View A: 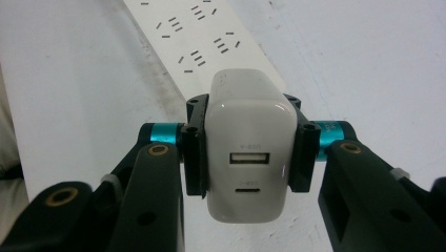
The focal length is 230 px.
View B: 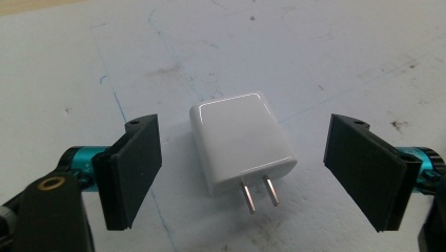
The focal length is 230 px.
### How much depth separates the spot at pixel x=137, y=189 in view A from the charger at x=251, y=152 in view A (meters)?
0.024

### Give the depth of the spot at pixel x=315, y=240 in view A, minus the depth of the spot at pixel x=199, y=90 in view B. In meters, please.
0.040

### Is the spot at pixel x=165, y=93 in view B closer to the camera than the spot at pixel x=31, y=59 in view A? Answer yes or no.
yes

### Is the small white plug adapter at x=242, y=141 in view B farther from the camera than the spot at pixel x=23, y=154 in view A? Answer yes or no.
no

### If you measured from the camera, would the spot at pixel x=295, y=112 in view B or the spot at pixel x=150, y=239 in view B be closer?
spot at pixel x=150, y=239 in view B

